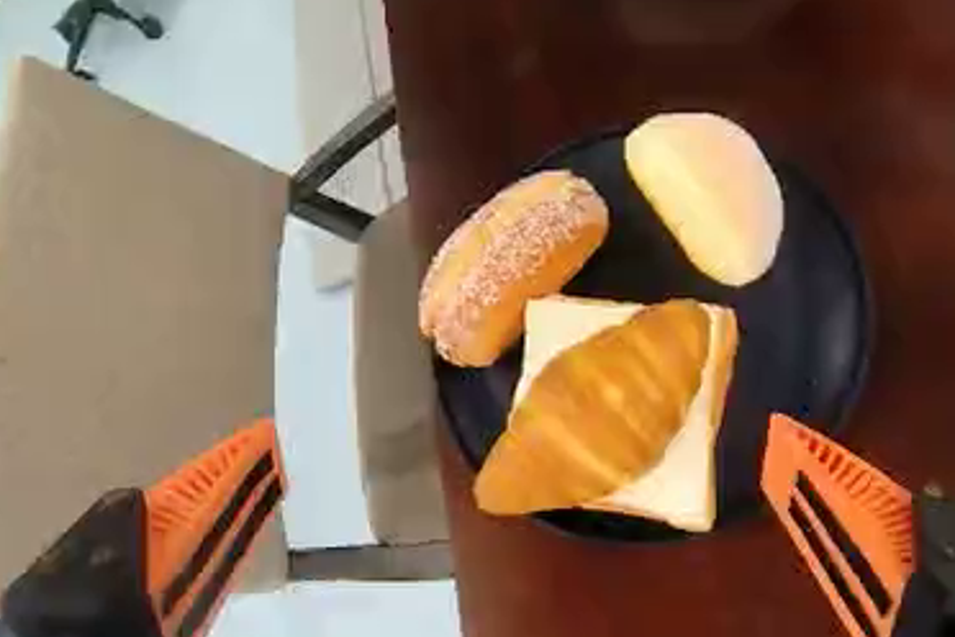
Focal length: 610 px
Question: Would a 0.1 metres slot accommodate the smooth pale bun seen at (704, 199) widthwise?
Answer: Yes

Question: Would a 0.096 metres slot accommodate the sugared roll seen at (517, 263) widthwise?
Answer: Yes

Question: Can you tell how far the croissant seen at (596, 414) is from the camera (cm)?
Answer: It's roughly 27.3 centimetres from the lens.

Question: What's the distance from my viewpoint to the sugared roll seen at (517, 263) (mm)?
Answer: About 348 millimetres from the camera.

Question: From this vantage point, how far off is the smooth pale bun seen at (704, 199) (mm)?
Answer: It's 317 millimetres away.

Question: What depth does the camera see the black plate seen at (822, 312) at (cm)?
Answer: Roughly 32.0 centimetres from the viewpoint.

